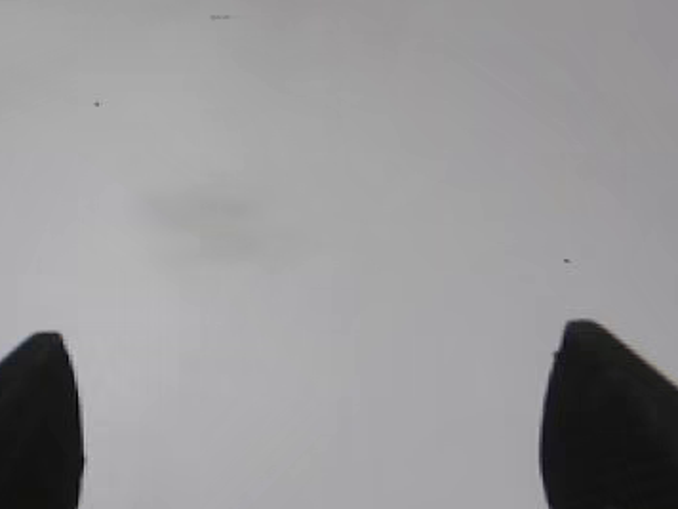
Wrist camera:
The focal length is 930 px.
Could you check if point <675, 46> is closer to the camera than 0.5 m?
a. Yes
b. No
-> a
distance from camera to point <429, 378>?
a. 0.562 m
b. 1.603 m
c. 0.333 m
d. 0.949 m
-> c
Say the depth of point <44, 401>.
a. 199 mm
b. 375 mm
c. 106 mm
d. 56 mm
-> c
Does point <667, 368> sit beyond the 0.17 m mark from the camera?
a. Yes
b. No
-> a
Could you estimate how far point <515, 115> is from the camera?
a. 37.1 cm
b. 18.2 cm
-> a
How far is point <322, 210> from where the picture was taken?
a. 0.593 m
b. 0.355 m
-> b
